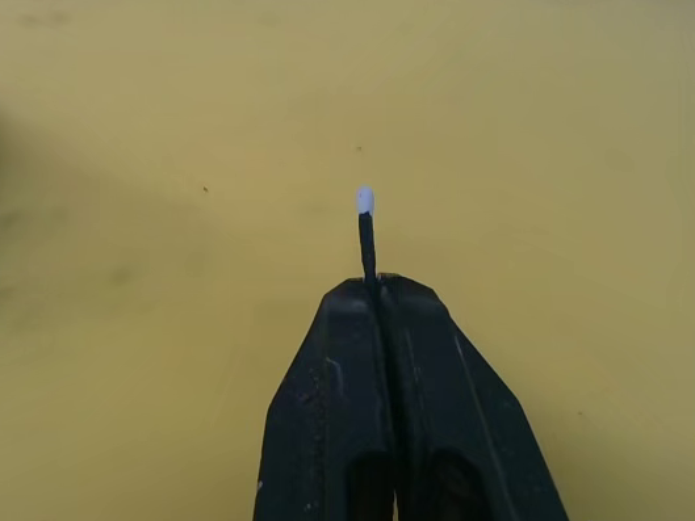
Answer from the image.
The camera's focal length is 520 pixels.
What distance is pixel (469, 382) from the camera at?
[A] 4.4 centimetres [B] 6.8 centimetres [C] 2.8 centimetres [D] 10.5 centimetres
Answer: B
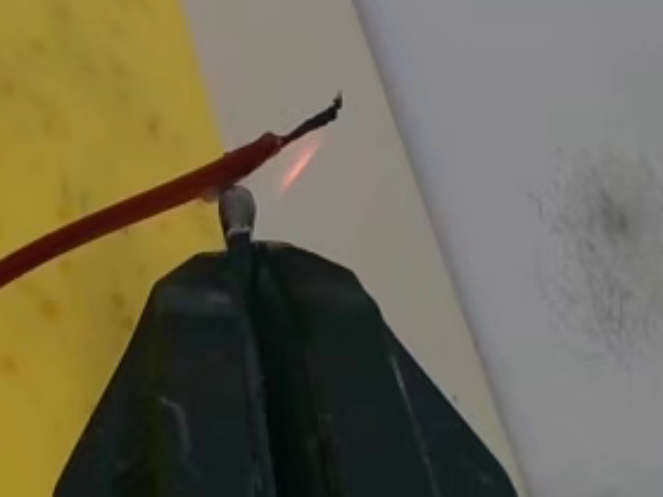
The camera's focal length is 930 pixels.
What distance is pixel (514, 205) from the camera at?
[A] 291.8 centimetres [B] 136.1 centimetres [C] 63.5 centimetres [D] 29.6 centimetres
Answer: C
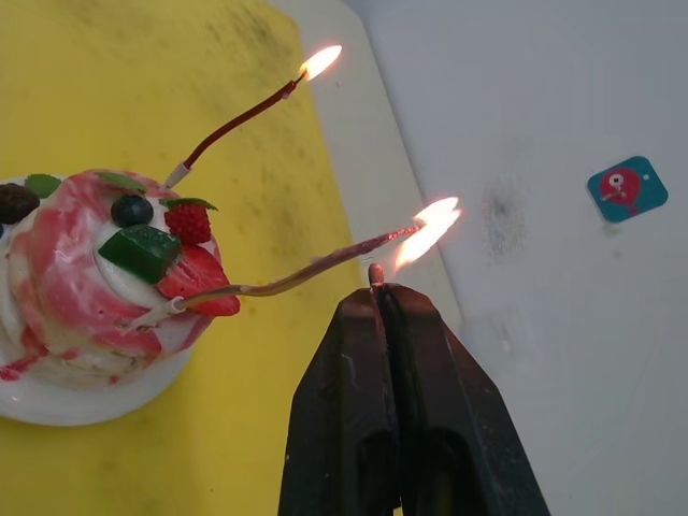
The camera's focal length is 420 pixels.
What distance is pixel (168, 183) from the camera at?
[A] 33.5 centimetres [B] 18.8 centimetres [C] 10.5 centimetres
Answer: B
